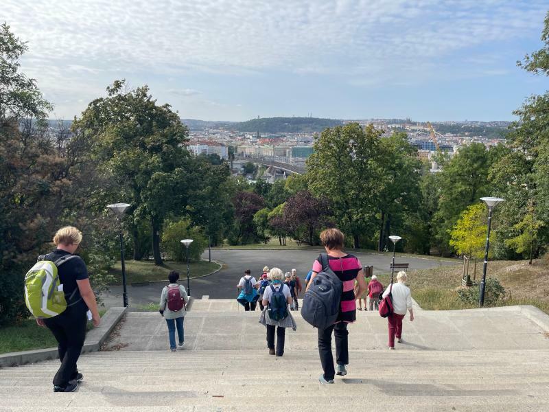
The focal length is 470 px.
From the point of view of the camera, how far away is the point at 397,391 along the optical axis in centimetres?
453

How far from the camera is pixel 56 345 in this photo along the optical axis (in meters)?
8.26

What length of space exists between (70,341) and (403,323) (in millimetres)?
7267

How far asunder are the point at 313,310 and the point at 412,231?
40.4m

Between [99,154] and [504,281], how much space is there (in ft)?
58.7

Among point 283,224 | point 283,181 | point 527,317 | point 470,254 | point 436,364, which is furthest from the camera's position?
point 283,181

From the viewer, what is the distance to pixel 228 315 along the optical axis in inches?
420

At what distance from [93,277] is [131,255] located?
20490 millimetres

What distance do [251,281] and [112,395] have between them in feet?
26.2

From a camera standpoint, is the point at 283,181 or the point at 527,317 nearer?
the point at 527,317

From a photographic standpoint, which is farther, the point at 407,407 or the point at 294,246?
the point at 294,246

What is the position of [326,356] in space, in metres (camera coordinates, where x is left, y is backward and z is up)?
(-0.54, -4.86, -1.57)

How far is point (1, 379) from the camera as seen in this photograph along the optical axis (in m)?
5.73

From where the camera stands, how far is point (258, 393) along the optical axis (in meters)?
4.43

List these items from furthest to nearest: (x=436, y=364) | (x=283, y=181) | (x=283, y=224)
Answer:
(x=283, y=181), (x=283, y=224), (x=436, y=364)

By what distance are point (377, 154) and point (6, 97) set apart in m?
28.7

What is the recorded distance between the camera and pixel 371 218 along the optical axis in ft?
118

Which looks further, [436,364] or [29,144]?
[29,144]

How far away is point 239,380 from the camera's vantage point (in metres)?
5.12

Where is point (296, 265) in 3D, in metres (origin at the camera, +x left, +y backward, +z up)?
(-1.38, -28.75, -3.66)

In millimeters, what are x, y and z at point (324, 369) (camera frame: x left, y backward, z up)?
(-526, -4926, -1724)

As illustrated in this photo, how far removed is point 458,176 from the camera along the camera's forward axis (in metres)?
37.8

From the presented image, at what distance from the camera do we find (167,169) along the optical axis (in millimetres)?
26859
